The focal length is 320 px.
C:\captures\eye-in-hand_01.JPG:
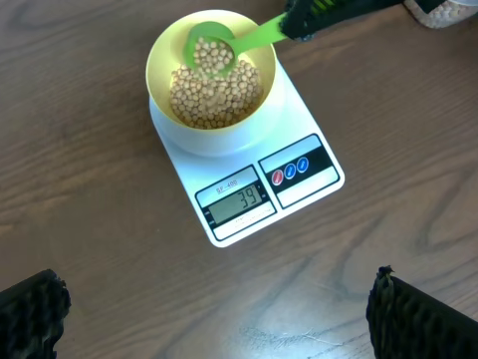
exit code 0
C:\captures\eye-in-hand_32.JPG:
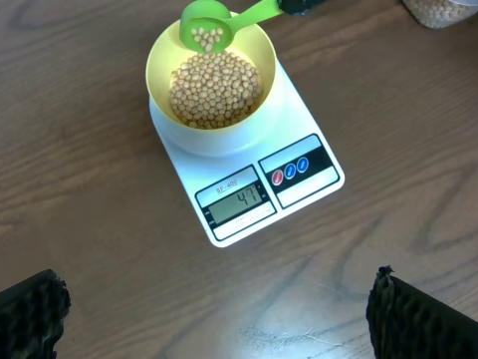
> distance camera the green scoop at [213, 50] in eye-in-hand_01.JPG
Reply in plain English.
27 cm, roughly.
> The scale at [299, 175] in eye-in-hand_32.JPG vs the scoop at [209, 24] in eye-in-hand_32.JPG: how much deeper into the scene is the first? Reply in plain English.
7 cm farther.
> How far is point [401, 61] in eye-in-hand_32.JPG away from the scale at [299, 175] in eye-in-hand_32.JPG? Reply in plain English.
Estimated: 18 cm.
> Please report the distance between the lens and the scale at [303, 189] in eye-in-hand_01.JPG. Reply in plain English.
Estimated at 33 cm.
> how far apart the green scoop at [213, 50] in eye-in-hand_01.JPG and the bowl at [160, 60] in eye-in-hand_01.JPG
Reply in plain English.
Somewhere around 7 cm.
